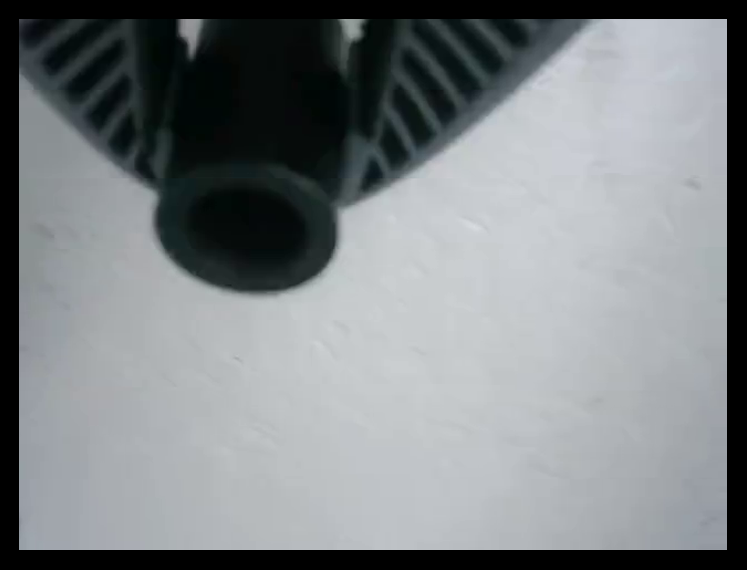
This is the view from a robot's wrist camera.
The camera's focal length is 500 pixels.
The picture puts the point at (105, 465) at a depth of 27 cm.
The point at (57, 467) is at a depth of 27 cm.
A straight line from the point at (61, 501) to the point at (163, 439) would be 6 cm long.
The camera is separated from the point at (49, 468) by 27 cm.
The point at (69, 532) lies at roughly 26 cm from the camera.
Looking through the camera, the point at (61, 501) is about 26 cm away.
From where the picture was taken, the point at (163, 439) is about 27 cm away.
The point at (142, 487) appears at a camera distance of 26 cm.
